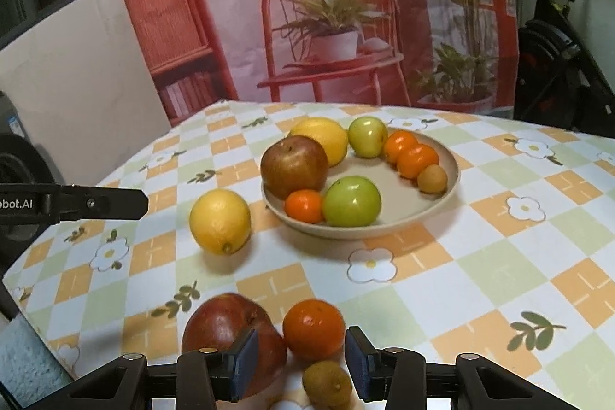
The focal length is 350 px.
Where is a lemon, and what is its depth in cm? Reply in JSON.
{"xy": [219, 216], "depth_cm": 28.1}
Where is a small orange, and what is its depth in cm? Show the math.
Location: (313, 328)
Opposite edges: (298, 302), (329, 357)
Size in the image = √((329 - 298)² + (357 - 302)²) = 63 px
Real size ≈ 3.4 cm
Distance = focal length × real size / size in the image = 350 × 3.4 / 63 = 18.9 cm
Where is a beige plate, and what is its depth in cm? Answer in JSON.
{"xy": [405, 205], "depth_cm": 30.5}
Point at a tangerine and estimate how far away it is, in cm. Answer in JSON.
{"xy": [413, 160], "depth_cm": 31.4}
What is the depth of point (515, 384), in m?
0.069
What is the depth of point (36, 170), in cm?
99.1
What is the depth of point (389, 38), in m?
0.874
